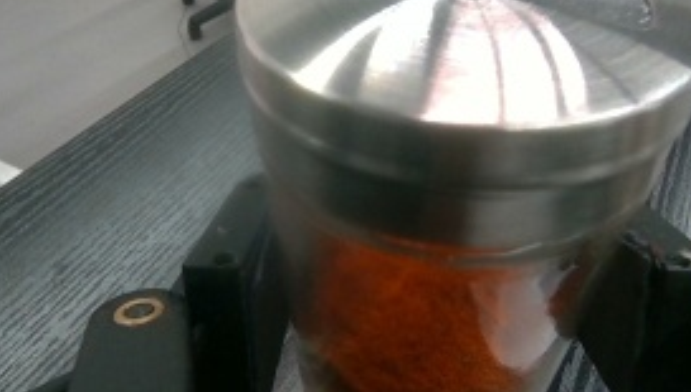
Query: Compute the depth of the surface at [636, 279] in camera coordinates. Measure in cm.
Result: 7.1 centimetres
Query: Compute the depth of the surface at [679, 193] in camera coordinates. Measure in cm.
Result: 19.2 centimetres
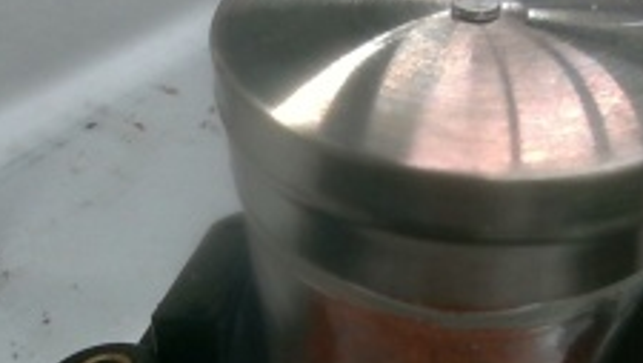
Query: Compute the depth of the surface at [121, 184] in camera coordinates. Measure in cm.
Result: 19.8 centimetres
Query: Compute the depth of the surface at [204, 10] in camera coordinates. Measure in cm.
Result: 29.2 centimetres
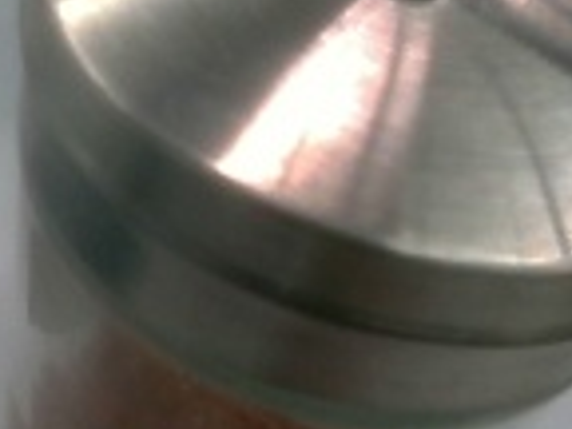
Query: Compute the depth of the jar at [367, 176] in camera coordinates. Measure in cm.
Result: 4.4 centimetres
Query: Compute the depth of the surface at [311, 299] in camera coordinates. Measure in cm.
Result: 4.4 centimetres
